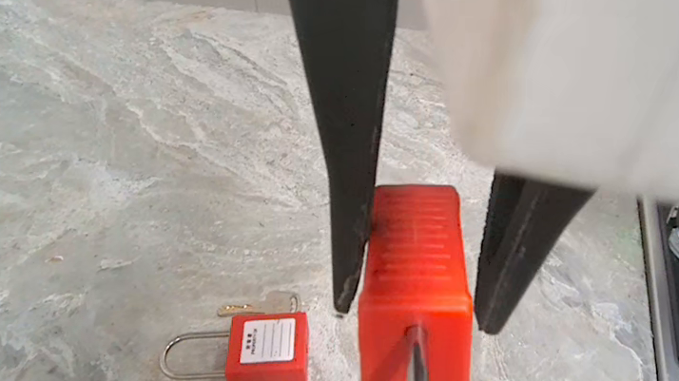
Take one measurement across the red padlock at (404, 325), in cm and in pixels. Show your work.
True span ≈ 2.0 cm
Edges: (358, 325), (473, 325)
Span in pixels = 473 - 358 = 115 px
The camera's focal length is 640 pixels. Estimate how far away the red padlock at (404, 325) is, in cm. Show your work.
Distance from the camera = focal length · true span / span in pixels = 640 · 2.0 / 115 = 11.1 cm
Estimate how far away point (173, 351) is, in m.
0.397
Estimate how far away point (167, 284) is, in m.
0.433
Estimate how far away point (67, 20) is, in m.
0.674
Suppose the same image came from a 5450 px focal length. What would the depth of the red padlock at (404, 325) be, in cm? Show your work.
Distance from the camera = focal length · true span / span in pixels = 5450 · 2.0 / 115 = 94.8 cm
